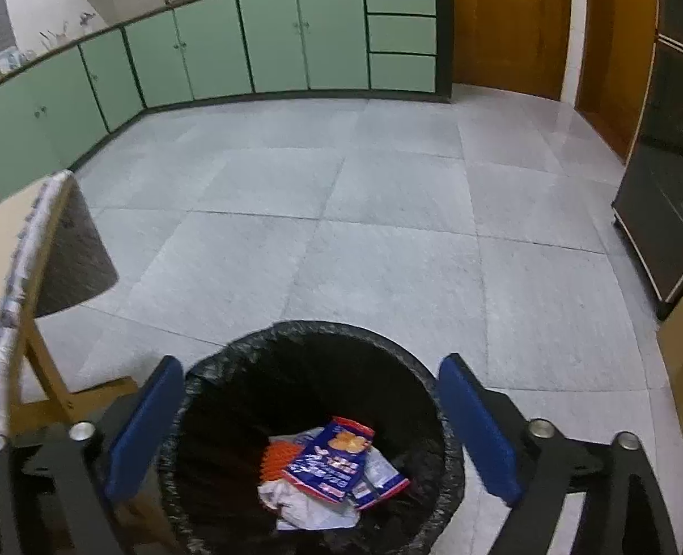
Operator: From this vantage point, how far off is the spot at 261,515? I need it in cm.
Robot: 39.8 centimetres
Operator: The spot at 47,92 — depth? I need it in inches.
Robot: 48.6 inches
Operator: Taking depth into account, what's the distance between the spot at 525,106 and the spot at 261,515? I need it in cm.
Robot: 243.2 centimetres
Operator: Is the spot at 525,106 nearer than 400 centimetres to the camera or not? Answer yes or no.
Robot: yes
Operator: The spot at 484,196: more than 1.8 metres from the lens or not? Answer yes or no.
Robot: no
